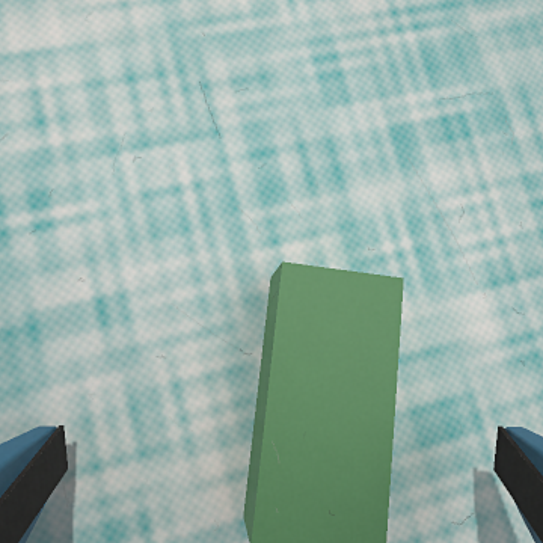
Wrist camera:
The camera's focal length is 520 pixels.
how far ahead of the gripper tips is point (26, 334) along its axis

1.2 cm ahead.

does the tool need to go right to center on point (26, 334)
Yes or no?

no

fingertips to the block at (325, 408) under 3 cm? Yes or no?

yes

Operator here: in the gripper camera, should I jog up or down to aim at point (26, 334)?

Direction: up.

